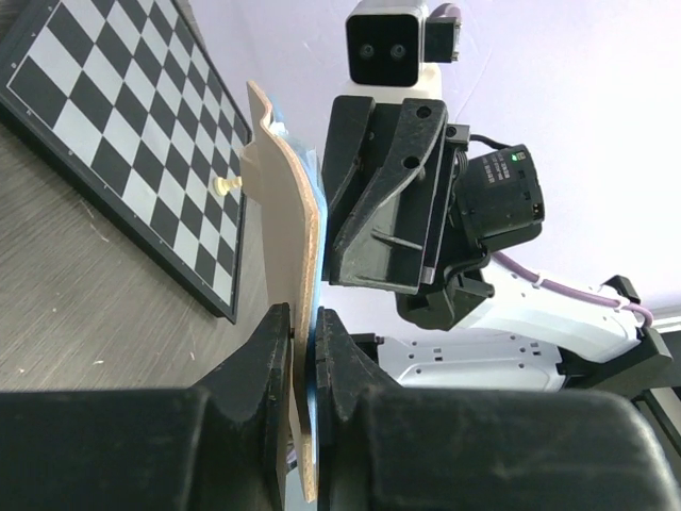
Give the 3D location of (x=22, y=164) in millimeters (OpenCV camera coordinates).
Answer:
(-208, -60, 285)

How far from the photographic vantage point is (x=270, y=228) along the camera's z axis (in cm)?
15.7

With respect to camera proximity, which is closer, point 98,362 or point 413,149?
point 413,149

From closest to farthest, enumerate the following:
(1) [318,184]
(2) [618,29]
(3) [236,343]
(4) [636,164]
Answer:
(1) [318,184]
(3) [236,343]
(2) [618,29]
(4) [636,164]

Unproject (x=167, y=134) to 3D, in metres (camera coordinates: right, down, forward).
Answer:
(-0.167, -0.117, 0.432)

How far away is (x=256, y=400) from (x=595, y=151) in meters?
0.77

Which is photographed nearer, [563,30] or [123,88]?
[123,88]

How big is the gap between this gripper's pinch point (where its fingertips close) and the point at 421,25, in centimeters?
18.3

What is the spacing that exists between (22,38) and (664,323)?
981 millimetres

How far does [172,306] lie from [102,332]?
97 mm

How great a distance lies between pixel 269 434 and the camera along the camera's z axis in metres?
0.07

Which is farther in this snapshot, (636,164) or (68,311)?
(636,164)

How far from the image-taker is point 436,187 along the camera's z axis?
0.26m

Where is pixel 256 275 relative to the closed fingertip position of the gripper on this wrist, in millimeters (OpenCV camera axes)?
(-101, 8, 476)

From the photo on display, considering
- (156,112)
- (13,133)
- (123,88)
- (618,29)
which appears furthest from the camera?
(618,29)

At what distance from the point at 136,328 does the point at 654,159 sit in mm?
750

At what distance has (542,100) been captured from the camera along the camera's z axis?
0.68 metres

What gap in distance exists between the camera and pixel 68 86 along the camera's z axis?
31.2 centimetres

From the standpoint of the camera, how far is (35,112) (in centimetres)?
27.9

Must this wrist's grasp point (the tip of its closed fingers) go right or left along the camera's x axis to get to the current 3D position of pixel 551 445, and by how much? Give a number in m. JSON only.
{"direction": "right", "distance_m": 0.028}

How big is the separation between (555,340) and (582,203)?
388 millimetres

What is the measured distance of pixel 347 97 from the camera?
253mm

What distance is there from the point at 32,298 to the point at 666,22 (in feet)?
2.56

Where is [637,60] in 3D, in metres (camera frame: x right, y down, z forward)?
(0.401, -0.264, 0.647)

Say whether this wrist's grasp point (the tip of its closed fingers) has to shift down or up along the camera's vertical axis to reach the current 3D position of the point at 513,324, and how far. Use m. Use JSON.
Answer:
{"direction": "down", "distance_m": 0.043}

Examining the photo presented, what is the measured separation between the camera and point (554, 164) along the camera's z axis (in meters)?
0.72

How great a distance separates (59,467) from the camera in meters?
0.03
